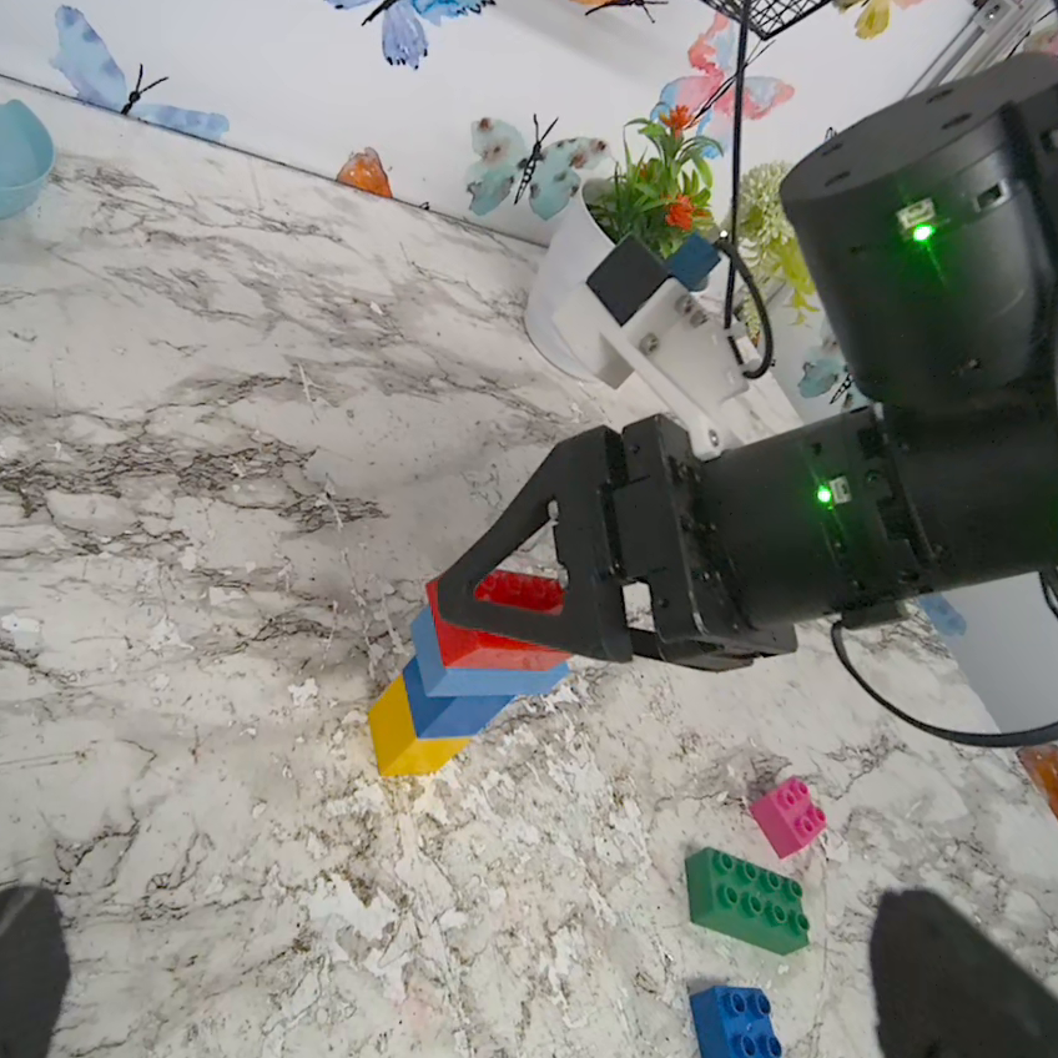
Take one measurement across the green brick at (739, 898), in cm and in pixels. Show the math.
Actual span ~ 7.0 cm
Opposite edges: (686, 879), (808, 923)
Span in pixels = sqrt((808 - 686)**2 + (923 - 879)**2) = 130 px
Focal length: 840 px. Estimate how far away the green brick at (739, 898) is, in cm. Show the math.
Distance = focal length * actual span / span in pixels = 840 * 7.0 / 130 = 45.2 cm
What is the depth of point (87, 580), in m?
0.383
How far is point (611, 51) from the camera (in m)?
0.756
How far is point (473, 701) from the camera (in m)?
0.331
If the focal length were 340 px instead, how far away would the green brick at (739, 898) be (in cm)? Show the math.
Distance = focal length * actual span / span in pixels = 340 * 7.0 / 130 = 18.3 cm
